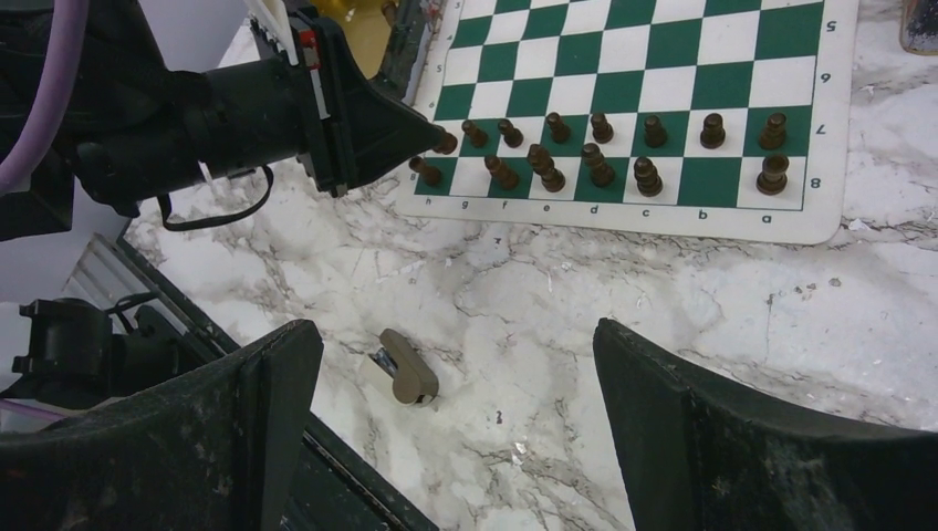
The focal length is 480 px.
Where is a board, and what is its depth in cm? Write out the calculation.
Position in the image: (675, 60)
Edges: (417, 93), (848, 123)
Size in pixels = √((848 − 417)² + (123 − 93)²) = 432 px
True size ≈ 34.5 cm
Depth = focal length × true size ÷ size in pixels = 480 × 34.5 ÷ 432 = 38.3 cm
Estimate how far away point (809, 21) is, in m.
0.325
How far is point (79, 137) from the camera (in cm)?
22.2
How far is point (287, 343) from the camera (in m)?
0.123
